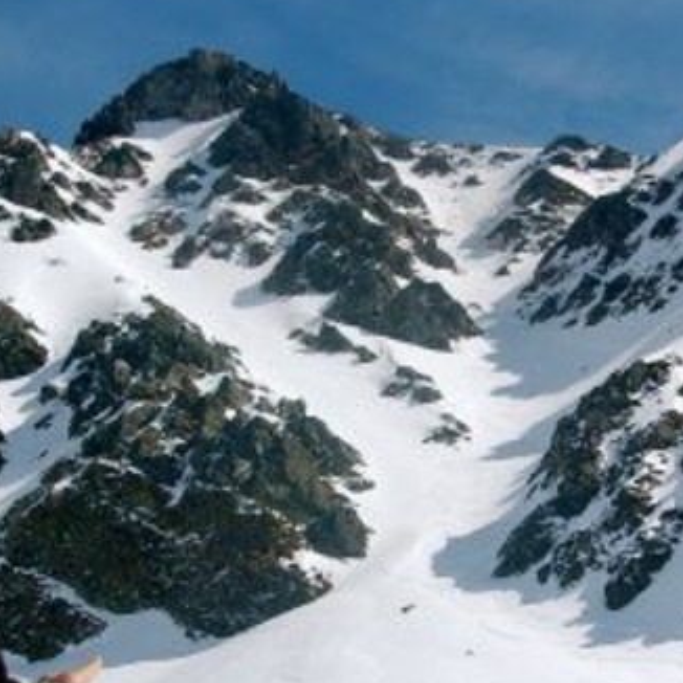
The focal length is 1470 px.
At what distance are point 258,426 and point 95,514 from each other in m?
10.1

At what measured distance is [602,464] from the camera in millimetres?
74675

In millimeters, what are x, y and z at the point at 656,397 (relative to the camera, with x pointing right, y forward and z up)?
(16765, 78137, -2974)

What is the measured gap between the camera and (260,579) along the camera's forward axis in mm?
72445

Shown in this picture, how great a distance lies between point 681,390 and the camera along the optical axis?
78.1 m

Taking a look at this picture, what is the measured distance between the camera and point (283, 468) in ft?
253

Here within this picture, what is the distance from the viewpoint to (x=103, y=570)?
73177 millimetres

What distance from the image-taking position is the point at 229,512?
74.7 metres

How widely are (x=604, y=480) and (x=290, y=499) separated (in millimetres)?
16130

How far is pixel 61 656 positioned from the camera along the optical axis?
70025 mm

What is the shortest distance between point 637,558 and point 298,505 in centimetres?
1832

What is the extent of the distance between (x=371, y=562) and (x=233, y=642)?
13.9 meters

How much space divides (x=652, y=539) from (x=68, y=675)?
65.6m

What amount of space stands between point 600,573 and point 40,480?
99.2 ft

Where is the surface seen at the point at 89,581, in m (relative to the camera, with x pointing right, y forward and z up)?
(-12.69, 72.88, -12.05)

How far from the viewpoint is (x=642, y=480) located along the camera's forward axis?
71.1 meters

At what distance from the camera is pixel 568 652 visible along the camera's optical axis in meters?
56.9

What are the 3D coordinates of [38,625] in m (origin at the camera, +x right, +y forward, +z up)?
(-14.99, 71.59, -14.04)
